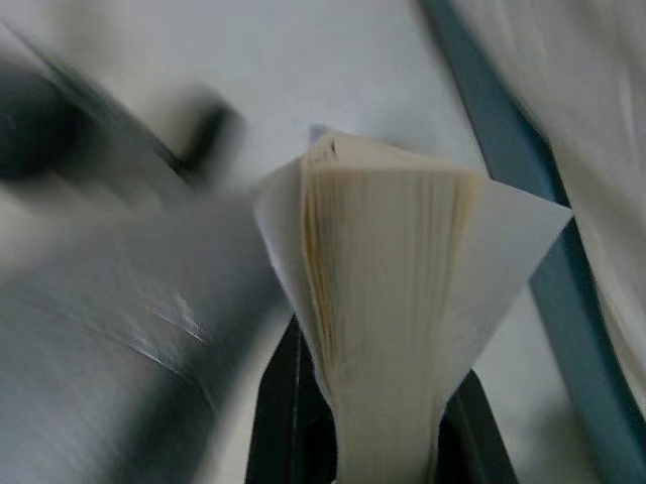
The camera is separated from the spot at (x=451, y=322) by 2.5 inches.
The vector from the spot at (x=373, y=261) to the spot at (x=363, y=101) has a length of 24.4 inches.
The camera is separated from the spot at (x=238, y=119) by 24.6 inches.
Along the camera's viewing axis, the spot at (x=471, y=324) is 2.6 inches out.
The distance from the camera to the spot at (x=416, y=348) is 2.4 inches.
